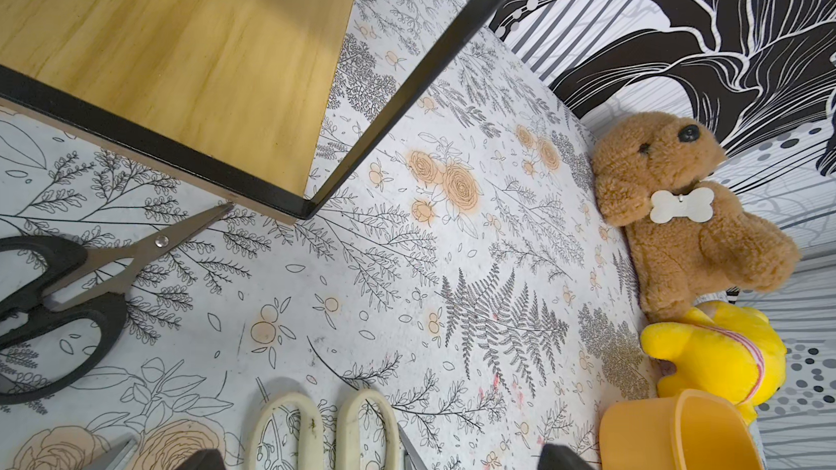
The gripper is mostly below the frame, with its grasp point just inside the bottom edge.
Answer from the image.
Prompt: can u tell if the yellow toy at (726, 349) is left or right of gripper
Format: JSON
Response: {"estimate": "right"}

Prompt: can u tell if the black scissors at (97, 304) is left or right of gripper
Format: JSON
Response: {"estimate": "left"}

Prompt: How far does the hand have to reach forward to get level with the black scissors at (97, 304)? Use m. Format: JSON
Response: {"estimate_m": 0.058}

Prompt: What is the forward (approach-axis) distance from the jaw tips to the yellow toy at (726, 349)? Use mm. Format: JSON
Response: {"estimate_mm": 205}

